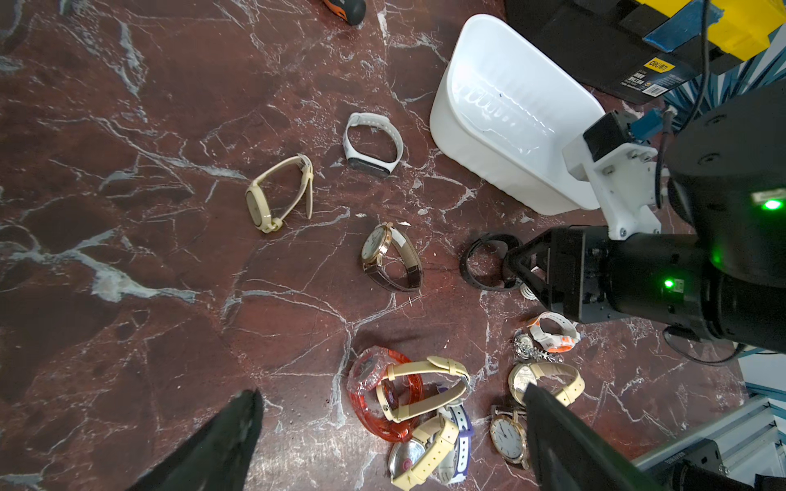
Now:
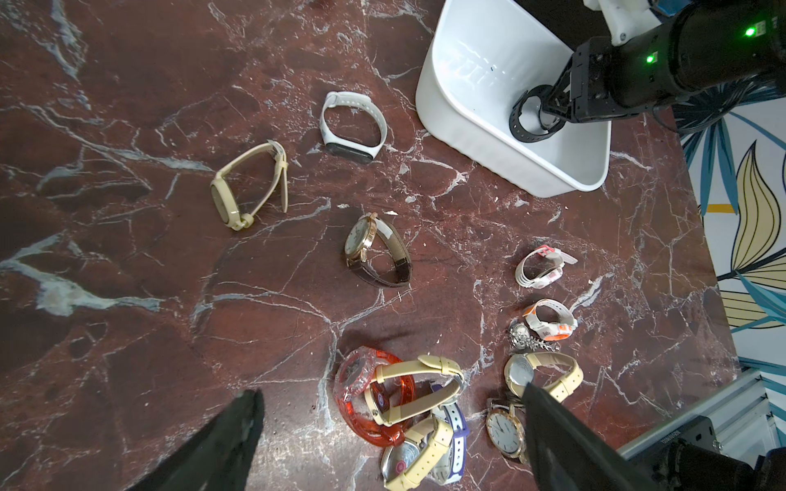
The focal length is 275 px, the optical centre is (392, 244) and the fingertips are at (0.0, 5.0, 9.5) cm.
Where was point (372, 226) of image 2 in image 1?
[388, 233]
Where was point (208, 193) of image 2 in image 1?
[243, 198]
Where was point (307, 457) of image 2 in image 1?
[320, 448]
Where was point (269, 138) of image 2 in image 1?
[298, 151]
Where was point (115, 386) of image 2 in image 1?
[152, 368]
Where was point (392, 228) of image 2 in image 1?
[406, 237]
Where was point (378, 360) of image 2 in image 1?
[389, 359]
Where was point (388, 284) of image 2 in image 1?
[401, 288]
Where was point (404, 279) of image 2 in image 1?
[415, 285]
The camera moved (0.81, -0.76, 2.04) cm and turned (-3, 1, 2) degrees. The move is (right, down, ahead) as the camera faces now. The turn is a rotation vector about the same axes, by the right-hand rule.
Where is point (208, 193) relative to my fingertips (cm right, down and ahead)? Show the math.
In image 1: (243, 198)
Lens distortion: small
Corrected for the turn = (243, 198) rotated by (3, -1, -2) degrees = (233, 188)
Parallax in x = 233 - 208 = 25 px
Pixels from centre = 233 - 392 = -159 px
Depth = (focal length * move right - pixels from centre * move ahead) / parallax = (275 * 0.81 - (-159) * 2.04) / 25 = (222.75 - (-324.36)) / 25 = 547.11 / 25 = 21.9 cm
Right of the camera: about -14.6 cm
Down from the camera: about -3.8 cm
Offset = (right, down, depth) - fingertips = (-14.6, -3.8, 21.9) - (0.0, 5.0, 9.5) = (-14.6, -8.8, 12.4) cm
Between the fingers? no
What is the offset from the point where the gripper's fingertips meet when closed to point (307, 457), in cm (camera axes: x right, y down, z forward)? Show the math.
In image 1: (320, 448)
Lens distortion: small
Corrected for the turn = (320, 448) rotated by (3, -1, -2) degrees = (324, 430)
Parallax in y = 430 - 457 = -27 px
Pixels from centre = 430 - 244 = 186 px
Depth = (focal length * move down - pixels from centre * move ahead) / parallax = (275 * (-0.76) - 186 * 2.04) / (-27) = (-209 - 379.44) / (-27) = -588.44 / (-27) = 21.8 cm
Right of the camera: about -6.7 cm
Down from the camera: about 15.8 cm
Offset = (right, down, depth) - fingertips = (-6.7, 15.8, 21.8) - (0.0, 5.0, 9.5) = (-6.7, 10.8, 12.3) cm
Between the fingers? no
